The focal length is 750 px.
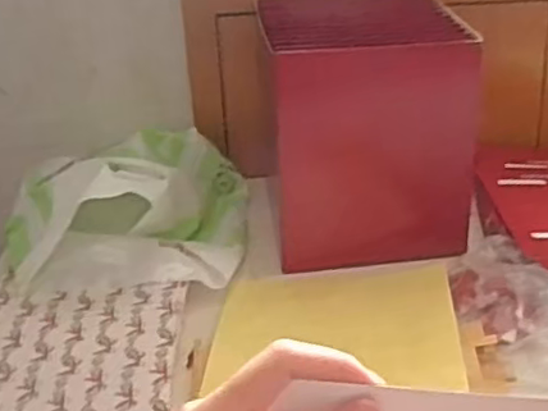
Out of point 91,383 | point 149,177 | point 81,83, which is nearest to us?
point 91,383

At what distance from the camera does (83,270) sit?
0.75 meters

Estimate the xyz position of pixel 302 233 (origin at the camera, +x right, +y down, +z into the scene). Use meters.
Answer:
(0.031, 0.028, 0.775)

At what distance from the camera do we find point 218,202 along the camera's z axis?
3.009 feet

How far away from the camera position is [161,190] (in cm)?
73.8

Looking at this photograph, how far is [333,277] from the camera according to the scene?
785 millimetres

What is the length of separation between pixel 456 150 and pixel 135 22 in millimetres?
418

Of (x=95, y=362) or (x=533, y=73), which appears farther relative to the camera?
(x=533, y=73)

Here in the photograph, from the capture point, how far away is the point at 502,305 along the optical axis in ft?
2.26

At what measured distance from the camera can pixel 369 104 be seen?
2.428ft

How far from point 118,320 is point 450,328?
0.30 meters

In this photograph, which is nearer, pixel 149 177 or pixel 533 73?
pixel 149 177

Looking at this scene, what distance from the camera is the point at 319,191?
764 mm

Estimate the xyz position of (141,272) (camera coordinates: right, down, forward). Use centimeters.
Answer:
(-13.1, 6.6, 76.7)

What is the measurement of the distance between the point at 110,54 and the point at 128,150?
132 millimetres

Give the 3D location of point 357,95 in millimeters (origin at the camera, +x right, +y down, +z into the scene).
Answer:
(84, -110, 735)

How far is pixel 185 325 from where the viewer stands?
27.73 inches

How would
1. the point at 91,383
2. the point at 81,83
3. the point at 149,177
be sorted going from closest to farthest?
the point at 91,383 < the point at 149,177 < the point at 81,83

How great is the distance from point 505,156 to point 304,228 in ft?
1.05

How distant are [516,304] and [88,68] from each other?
583 mm

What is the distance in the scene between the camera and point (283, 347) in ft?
0.91

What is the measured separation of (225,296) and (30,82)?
0.42 m

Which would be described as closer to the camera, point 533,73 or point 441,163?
point 441,163
